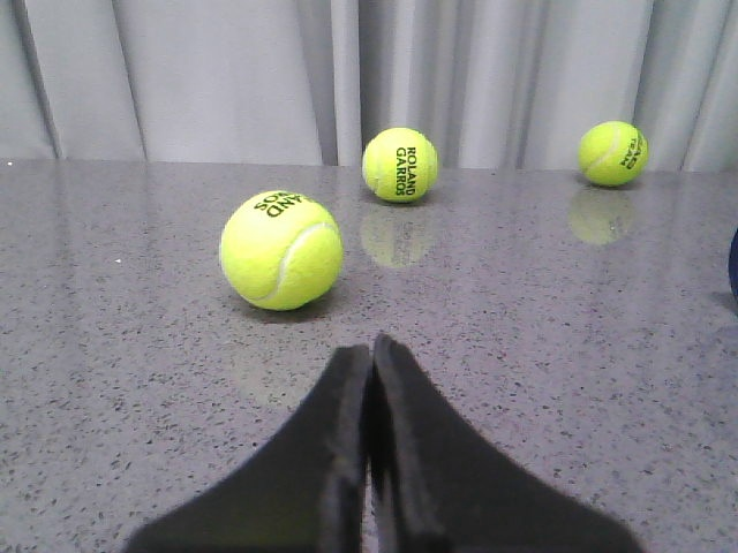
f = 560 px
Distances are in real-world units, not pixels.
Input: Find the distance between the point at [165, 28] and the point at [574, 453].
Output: ~553 millimeters
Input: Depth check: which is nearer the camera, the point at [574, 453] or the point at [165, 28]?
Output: the point at [574, 453]
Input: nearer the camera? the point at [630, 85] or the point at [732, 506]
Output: the point at [732, 506]
